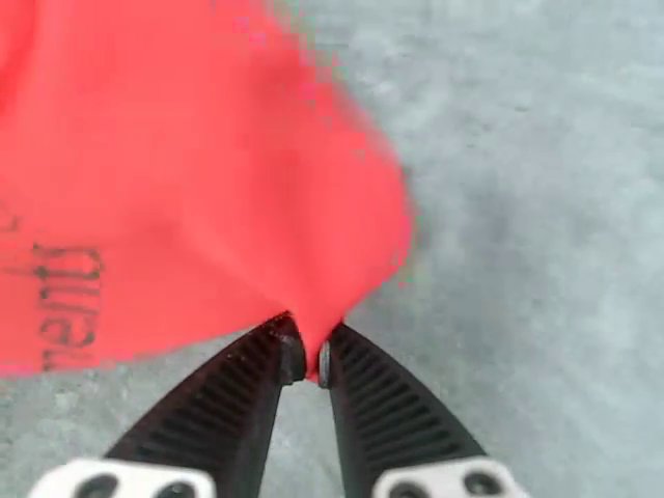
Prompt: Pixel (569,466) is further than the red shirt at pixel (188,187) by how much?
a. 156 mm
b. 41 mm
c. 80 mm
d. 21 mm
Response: c

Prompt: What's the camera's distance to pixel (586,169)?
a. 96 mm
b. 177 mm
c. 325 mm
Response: b

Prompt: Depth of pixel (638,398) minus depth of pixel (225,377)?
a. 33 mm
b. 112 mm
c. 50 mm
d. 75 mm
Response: b

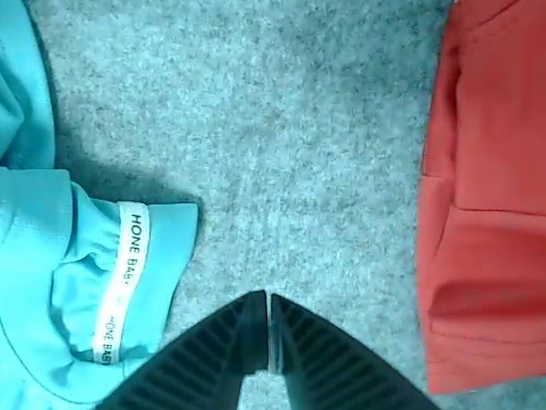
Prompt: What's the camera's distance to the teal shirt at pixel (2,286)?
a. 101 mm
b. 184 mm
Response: b

